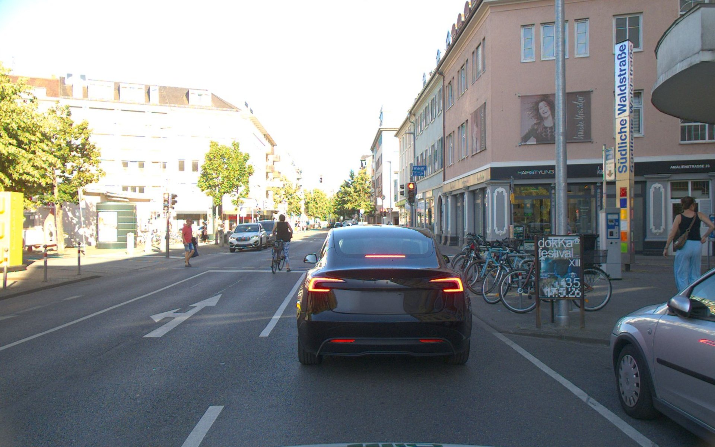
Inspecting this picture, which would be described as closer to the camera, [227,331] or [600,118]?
[227,331]

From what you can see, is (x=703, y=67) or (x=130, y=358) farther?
(x=703, y=67)

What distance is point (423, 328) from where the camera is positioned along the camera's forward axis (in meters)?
5.83

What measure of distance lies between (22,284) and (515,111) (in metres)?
20.4

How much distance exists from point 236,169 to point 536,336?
126 ft

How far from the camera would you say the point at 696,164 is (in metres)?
24.7

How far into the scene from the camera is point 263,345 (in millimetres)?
7562

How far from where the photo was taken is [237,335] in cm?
814

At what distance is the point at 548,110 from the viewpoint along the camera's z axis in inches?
1051

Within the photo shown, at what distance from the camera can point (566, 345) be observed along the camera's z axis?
7.45m

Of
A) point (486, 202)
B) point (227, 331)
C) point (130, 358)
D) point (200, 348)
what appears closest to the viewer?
point (130, 358)

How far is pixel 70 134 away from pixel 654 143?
96.6ft

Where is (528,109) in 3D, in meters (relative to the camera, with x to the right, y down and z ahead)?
(7.37, -4.69, 26.79)

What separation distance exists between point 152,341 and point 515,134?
2224 cm

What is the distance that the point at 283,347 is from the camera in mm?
7461

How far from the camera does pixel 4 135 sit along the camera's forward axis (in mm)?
19982

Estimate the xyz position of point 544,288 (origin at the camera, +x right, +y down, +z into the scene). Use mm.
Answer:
(2576, 931, 8566)

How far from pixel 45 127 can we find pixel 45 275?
19.2ft

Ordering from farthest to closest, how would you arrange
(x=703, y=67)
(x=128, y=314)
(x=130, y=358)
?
(x=128, y=314) → (x=703, y=67) → (x=130, y=358)

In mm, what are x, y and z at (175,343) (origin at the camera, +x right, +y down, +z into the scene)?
(-2388, 1495, 7632)

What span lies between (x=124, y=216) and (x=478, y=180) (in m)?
21.4

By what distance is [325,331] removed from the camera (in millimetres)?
5720

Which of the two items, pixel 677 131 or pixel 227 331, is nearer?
pixel 227 331
